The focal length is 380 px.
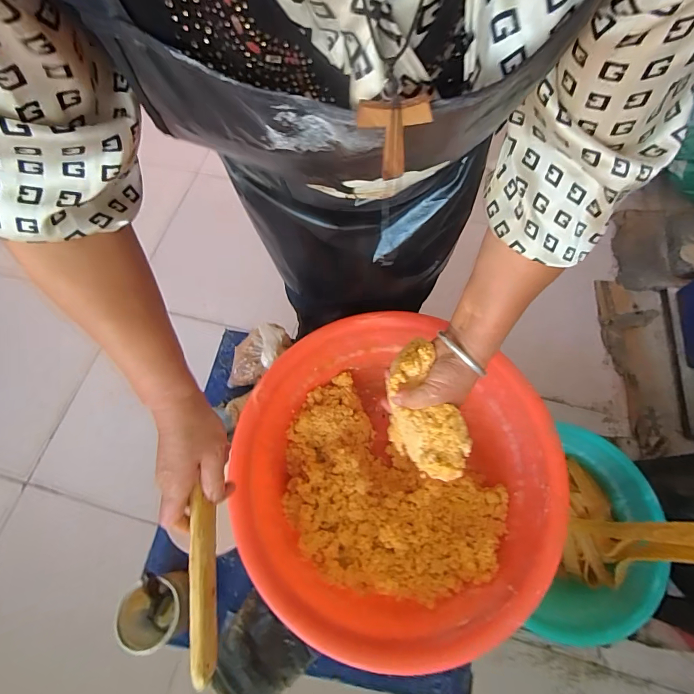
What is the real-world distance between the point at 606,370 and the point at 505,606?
0.993 m

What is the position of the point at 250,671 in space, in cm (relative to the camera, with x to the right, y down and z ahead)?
(-13.5, 45.8, 55.7)

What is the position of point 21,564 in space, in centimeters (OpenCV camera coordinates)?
(-96.8, 64.9, 118.7)

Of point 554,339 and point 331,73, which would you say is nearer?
point 331,73

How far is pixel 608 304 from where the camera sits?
4.168 ft

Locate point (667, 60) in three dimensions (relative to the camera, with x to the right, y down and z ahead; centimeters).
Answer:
(17.8, -15.9, 20.0)

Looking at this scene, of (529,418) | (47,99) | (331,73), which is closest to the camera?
(331,73)

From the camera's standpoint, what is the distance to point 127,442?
45.66 inches

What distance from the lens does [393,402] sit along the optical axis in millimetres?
438

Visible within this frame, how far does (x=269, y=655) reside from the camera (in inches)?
21.99

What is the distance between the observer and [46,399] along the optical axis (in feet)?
4.329

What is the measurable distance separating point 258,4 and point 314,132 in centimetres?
5.3

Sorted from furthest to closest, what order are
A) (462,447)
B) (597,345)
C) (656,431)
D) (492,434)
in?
(597,345), (656,431), (492,434), (462,447)

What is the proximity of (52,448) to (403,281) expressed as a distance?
1198 millimetres

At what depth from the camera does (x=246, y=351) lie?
699 millimetres

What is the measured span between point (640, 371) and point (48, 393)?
76.31 inches

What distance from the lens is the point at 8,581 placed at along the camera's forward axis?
1.160m

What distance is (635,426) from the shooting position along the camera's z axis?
110.4 centimetres

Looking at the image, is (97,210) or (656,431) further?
(656,431)

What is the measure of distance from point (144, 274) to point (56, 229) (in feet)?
0.264

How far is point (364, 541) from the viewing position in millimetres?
532

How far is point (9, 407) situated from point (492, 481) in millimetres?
1495

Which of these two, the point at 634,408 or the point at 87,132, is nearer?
the point at 87,132
